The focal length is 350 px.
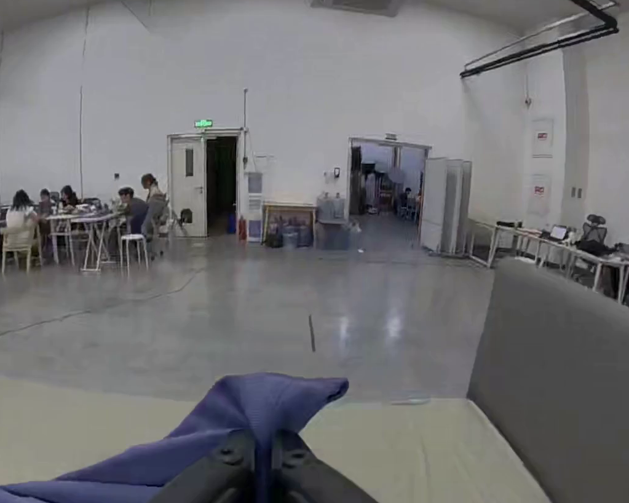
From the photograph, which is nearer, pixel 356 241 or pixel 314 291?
pixel 314 291

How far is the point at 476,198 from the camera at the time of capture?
24.099 ft

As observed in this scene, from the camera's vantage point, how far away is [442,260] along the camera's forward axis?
20.316 feet

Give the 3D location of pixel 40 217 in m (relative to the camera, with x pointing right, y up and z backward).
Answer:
(-4.031, 0.634, -4.121)

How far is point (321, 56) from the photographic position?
6.425 meters

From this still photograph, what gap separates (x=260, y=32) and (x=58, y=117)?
4.605 m

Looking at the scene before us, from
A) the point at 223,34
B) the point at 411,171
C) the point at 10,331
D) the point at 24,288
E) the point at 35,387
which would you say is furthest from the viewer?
the point at 411,171

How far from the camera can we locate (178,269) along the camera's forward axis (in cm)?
450.5

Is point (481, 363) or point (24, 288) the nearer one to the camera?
point (481, 363)

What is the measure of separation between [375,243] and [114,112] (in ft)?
19.611

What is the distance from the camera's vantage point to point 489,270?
5.636 m

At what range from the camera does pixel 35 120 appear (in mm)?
5722

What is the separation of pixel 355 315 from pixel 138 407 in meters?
2.587

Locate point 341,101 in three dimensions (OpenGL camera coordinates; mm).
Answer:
(602, 3008, -6665)

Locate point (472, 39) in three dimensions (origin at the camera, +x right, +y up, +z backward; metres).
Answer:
(3.700, 4.844, -6.635)

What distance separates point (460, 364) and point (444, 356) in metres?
0.143

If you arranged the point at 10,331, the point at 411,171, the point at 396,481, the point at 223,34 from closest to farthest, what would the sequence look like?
1. the point at 396,481
2. the point at 10,331
3. the point at 223,34
4. the point at 411,171

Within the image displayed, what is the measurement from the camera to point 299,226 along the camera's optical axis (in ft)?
21.159

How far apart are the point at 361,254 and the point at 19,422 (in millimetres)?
5679

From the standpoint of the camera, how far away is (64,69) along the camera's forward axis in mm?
5627

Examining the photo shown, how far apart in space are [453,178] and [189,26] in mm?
5904

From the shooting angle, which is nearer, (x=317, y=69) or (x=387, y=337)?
(x=387, y=337)

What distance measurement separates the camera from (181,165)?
650.9 cm
